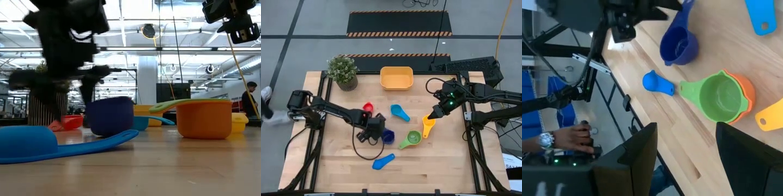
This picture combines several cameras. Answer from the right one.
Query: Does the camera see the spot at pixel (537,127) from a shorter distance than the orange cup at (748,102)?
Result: no
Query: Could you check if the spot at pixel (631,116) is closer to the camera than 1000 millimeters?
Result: yes
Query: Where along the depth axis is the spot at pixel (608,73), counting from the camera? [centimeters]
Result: 70.4
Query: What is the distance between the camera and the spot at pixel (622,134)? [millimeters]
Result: 2603
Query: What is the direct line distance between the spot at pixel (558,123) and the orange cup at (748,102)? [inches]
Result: 151.6
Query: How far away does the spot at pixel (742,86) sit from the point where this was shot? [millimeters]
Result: 241
